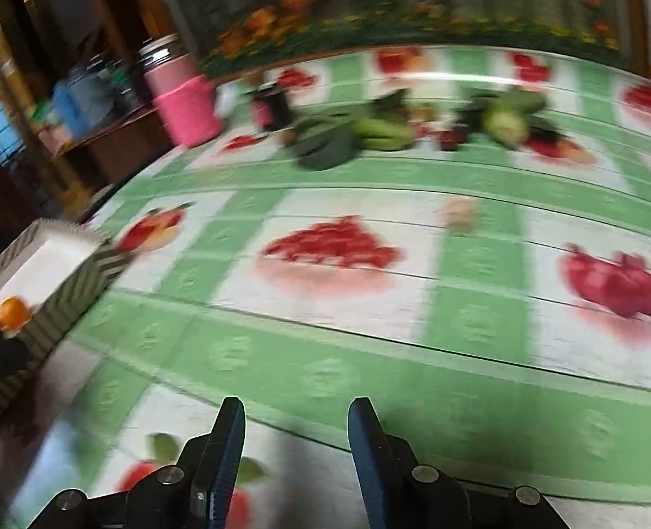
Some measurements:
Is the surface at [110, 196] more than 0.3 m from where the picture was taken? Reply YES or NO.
YES
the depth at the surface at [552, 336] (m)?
0.153
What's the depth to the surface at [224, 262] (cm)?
24.9
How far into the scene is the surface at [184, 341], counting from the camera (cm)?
19.9
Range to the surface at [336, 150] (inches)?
12.8
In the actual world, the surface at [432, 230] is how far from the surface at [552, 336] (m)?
0.106
